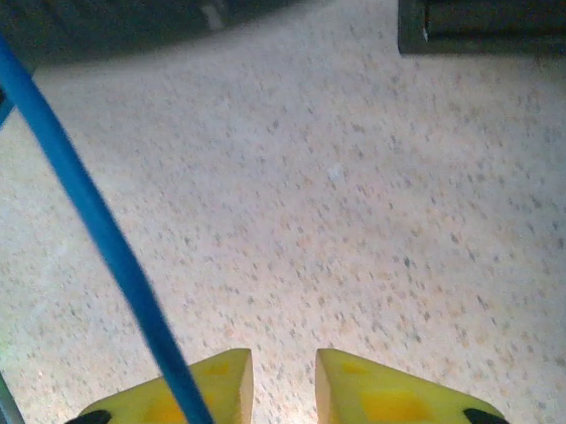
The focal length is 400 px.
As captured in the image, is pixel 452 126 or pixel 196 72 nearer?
pixel 452 126

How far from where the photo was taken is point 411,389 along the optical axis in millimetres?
70

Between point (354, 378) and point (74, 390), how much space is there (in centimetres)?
29.2

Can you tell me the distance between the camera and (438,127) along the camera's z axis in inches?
8.91

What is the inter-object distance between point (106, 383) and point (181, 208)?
0.448 ft

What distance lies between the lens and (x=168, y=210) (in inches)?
12.00

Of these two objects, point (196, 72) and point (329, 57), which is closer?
point (329, 57)

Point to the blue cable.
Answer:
(86, 214)

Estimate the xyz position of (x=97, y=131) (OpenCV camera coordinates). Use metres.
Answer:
(-0.185, -0.080, 0.391)

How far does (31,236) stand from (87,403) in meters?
0.189

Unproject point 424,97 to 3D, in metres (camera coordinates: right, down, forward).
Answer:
(0.084, -0.068, 0.237)

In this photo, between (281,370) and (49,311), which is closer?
(281,370)

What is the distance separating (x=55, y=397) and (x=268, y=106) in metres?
0.274

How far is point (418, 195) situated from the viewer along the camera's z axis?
218 millimetres

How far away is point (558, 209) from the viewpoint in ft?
0.606

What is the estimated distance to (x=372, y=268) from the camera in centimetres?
21.6

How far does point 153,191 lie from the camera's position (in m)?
0.320

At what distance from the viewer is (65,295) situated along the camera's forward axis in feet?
1.079
